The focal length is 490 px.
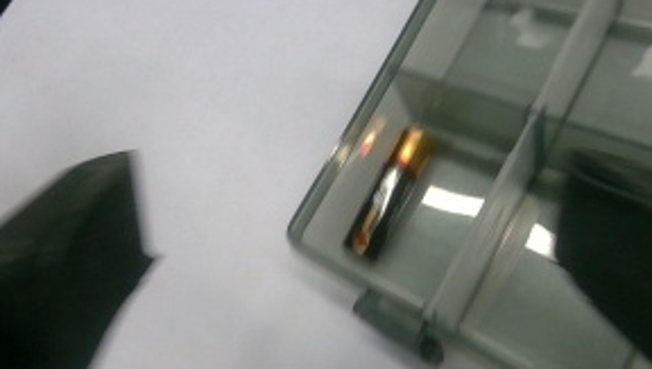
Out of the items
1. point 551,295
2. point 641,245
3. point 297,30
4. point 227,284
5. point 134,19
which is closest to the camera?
point 641,245

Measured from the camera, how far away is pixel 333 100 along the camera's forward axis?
0.700ft

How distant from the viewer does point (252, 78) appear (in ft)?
0.774

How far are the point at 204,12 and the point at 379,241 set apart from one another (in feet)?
0.558

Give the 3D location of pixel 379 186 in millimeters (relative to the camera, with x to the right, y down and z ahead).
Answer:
(19, 1, 174)

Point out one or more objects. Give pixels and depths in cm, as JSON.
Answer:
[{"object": "box", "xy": [623, 118], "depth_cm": 16.7}]

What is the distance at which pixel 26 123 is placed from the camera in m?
0.291

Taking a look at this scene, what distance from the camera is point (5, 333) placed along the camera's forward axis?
0.063 meters

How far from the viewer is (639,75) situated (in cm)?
17.0

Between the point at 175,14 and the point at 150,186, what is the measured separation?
105 mm

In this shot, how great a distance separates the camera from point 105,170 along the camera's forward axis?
8.4 centimetres

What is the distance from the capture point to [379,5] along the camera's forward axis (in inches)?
8.75

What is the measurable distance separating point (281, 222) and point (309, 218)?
0.050 metres

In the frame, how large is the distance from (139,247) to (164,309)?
0.129m

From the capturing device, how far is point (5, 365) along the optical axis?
0.064 metres

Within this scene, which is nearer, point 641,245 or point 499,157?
point 641,245

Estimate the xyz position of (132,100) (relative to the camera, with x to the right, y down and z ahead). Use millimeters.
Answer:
(-105, -45, 263)

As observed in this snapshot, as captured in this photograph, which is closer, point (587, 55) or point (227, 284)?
point (587, 55)
